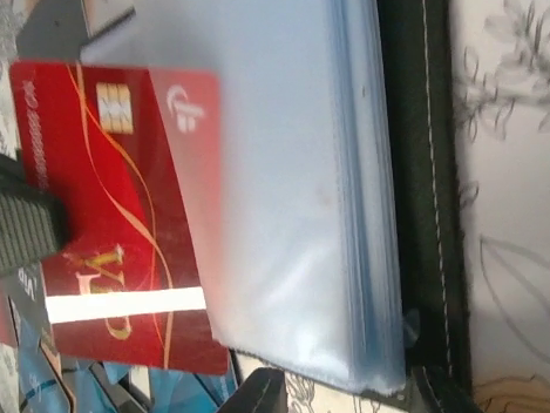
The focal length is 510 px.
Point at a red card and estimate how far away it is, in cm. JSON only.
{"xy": [95, 146], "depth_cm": 12.9}
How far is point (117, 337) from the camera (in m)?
0.144
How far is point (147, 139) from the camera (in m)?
0.128
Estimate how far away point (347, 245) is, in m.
0.100
